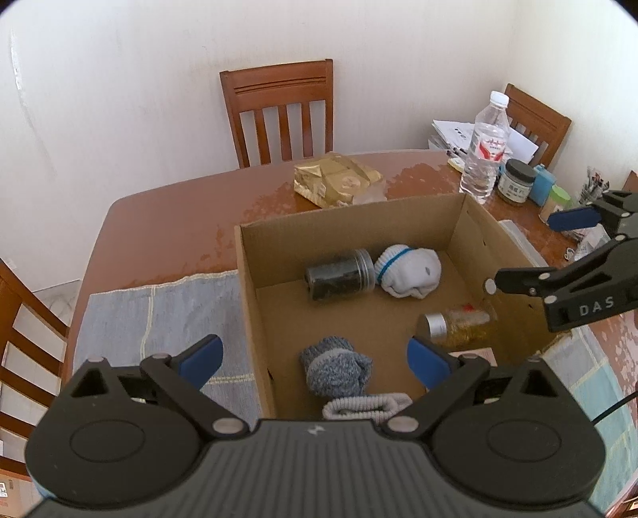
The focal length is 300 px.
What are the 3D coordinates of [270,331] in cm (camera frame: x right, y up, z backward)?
(-5.0, -7.2, -32.7)

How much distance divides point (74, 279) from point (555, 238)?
1924 mm

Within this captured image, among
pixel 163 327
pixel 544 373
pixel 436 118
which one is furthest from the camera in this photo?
pixel 436 118

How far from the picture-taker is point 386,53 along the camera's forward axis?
874mm

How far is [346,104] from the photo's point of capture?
1.008 meters

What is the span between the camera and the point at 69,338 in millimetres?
306

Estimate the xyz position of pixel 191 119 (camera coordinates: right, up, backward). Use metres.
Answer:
(-0.439, 0.524, -0.888)

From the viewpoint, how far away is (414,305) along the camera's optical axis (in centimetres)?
35.1

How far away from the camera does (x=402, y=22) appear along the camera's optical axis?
0.784 meters

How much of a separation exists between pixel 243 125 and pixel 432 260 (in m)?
0.849

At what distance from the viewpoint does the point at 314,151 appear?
1.083 metres

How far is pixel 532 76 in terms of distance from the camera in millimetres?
840

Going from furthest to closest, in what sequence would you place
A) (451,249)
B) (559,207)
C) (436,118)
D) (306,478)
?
1. (436,118)
2. (559,207)
3. (451,249)
4. (306,478)

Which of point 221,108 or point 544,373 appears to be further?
point 221,108

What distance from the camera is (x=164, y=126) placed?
86.9 centimetres

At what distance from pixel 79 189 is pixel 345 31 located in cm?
118.8

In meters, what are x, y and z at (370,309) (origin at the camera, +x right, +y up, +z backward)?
(0.065, -0.049, -0.348)

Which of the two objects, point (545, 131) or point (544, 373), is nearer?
point (544, 373)

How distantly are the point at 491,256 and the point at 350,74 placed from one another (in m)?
0.923

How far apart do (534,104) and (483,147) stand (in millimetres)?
952

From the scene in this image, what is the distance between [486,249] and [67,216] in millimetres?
1461

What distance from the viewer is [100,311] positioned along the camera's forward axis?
1.106 ft

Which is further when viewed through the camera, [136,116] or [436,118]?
[436,118]
